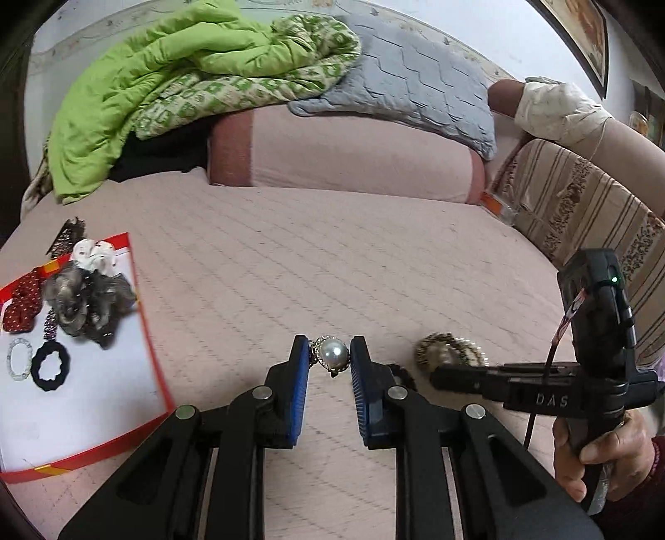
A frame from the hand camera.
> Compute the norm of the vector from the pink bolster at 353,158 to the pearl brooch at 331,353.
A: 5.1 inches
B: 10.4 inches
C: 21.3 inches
C
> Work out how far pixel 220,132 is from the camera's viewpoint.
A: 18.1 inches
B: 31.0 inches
A
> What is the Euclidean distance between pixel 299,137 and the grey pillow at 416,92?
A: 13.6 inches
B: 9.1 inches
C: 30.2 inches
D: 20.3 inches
A
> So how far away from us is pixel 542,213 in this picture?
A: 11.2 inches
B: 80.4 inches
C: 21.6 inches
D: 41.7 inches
C
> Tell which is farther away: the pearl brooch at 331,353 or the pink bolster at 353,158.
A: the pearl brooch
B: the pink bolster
B
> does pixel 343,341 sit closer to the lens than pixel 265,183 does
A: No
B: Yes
B
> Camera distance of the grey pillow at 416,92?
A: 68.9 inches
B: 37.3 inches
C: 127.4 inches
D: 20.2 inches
D
